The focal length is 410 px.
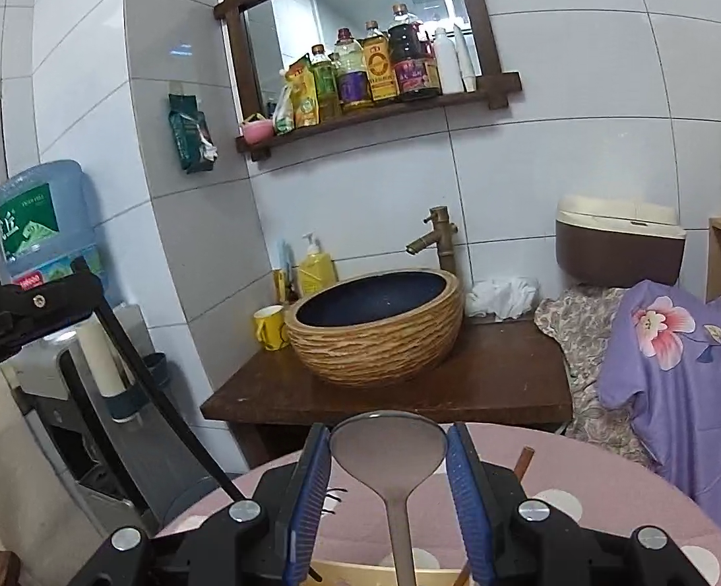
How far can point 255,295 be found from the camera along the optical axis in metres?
1.14

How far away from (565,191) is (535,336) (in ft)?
1.24

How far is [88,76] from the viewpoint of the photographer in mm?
753

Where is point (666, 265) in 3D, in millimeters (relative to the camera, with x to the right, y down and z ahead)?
(625, -73, 661)

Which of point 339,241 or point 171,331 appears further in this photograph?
point 339,241

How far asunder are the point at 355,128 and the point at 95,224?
729mm

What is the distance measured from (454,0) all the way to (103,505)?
64.26 inches

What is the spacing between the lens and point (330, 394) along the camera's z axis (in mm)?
798

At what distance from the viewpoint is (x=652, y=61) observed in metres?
0.70

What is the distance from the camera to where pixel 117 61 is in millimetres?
716

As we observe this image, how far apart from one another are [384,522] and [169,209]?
0.79 metres

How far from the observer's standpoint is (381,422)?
11.9 cm

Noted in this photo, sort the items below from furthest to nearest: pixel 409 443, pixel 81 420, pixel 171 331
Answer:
pixel 171 331 → pixel 81 420 → pixel 409 443

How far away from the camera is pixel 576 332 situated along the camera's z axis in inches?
30.03

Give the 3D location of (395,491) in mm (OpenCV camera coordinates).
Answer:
(11, 63, 119)

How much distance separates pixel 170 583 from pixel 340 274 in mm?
1115

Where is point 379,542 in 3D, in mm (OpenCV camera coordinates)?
(19, 297, 419)

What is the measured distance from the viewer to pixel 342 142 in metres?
1.04

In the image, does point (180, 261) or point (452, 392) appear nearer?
point (452, 392)

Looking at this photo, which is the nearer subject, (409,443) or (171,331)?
(409,443)

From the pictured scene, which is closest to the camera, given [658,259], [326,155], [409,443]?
[409,443]

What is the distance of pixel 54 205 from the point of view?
27.97 inches

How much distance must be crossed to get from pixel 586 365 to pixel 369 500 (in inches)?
17.81
